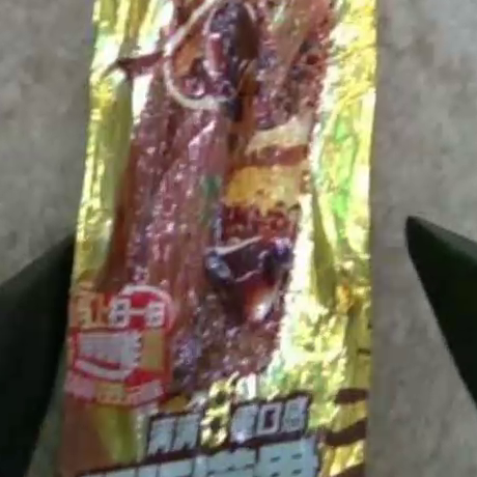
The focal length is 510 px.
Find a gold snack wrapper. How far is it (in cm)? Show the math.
Position in the image: (213, 450)
Endpoints: (82, 201), (368, 206)
Span in pixels = √((368 - 82)² + (206 - 201)²) = 286 px
True span ≈ 7.1 cm
Distance = focal length × true span / span in pixels = 510 × 7.1 / 286 = 12.7 cm
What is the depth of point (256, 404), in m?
0.119
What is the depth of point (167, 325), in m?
0.119
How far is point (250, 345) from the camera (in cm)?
12.1
